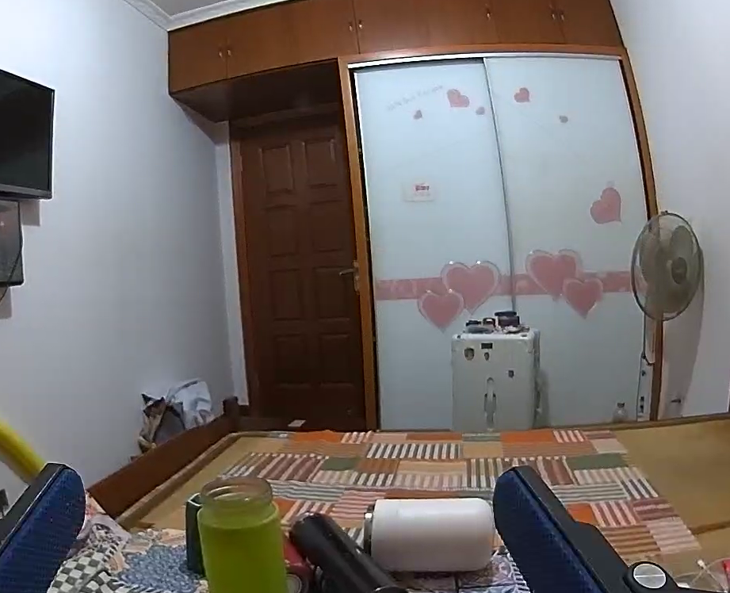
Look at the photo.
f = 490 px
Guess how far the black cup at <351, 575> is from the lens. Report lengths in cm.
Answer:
around 40 cm
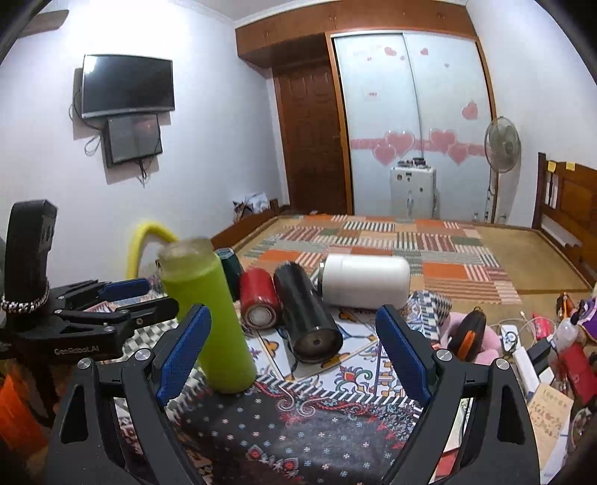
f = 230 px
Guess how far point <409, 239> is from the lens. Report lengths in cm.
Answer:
around 101 cm
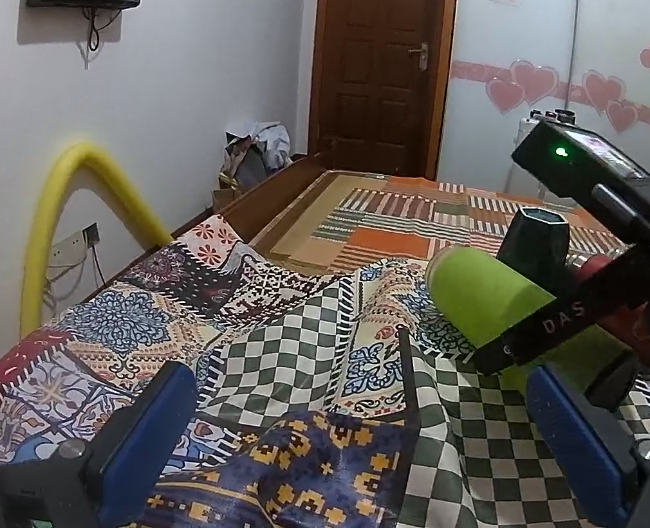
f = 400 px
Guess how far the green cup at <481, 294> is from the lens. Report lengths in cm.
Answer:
around 25 cm
